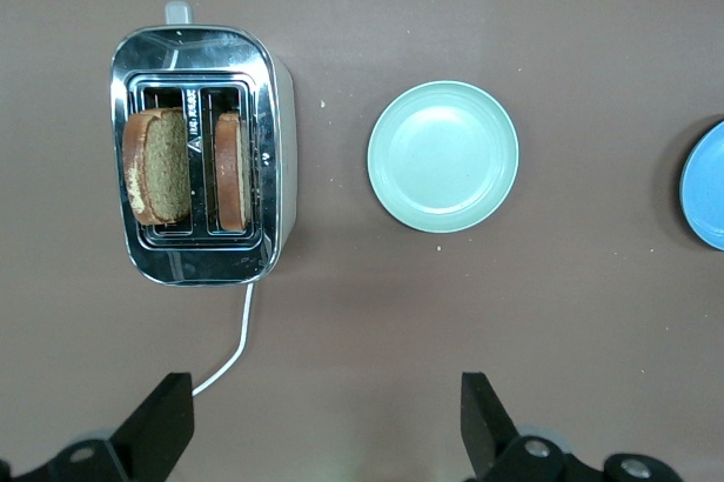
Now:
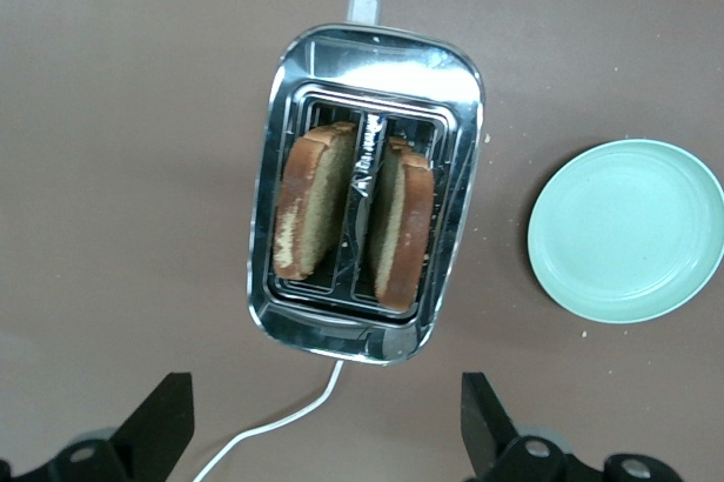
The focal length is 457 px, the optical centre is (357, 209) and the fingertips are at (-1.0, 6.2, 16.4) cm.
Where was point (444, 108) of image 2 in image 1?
[241, 75]
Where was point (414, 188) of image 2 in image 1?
[221, 133]
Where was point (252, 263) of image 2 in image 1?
[124, 222]
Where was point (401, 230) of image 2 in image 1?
[217, 165]
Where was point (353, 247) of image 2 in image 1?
[199, 194]
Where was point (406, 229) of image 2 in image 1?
[219, 163]
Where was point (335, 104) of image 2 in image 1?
[160, 86]
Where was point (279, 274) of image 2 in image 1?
[141, 222]
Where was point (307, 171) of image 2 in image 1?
[139, 134]
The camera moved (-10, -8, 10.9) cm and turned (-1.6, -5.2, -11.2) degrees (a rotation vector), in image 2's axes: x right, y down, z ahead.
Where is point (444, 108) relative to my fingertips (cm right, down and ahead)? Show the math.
In image 1: (241, 75)
Lens distortion: small
With the camera's turn undone = (241, 75) rotated by (1.6, 5.2, 11.2) degrees = (312, 47)
Disparity in x = 312 - 444 = -132 px
Pixels from centre = 312 - 357 = -45 px
Depth = (focal length × move right - pixels from centre × move ahead) / disparity = (457 × (-10) - (-45) × 10.9) / (-132) = (-4570 - (-490.5)) / (-132) = -4079.5 / (-132) = 30.9 cm
Right of the camera = (x - centre x) × depth / focal length = (444 - 357) × 30.9 / 457 = 5.9 cm
Down from the camera = (y - centre y) × depth / focal length = (108 - 209) × 30.9 / 457 = -6.8 cm
From the fingertips = (right, down, depth) - fingertips = (5.9, -6.8, 30.9) - (-1.0, 6.2, 16.4) = (6.9, -13.0, 14.5) cm
Would closing now pinch that exact spot? no
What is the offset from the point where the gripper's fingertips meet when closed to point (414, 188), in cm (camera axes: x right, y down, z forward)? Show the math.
In image 1: (221, 133)
Lens distortion: small
With the camera's turn undone = (221, 133) rotated by (1.6, 5.2, 11.2) degrees = (282, 101)
Disparity in x = 282 - 414 = -132 px
Pixels from centre = 282 - 357 = -75 px
Depth = (focal length × move right - pixels from centre × move ahead) / disparity = (457 × (-10) - (-75) × 10.9) / (-132) = (-4570 - (-817.5)) / (-132) = -3752.5 / (-132) = 28.4 cm
Right of the camera = (x - centre x) × depth / focal length = (414 - 357) × 28.4 / 457 = 3.5 cm
Down from the camera = (y - centre y) × depth / focal length = (188 - 209) × 28.4 / 457 = -1.3 cm
From the fingertips = (right, down, depth) - fingertips = (3.5, -1.3, 28.4) - (-1.0, 6.2, 16.4) = (4.5, -7.5, 12.0) cm
Would closing now pinch that exact spot? no
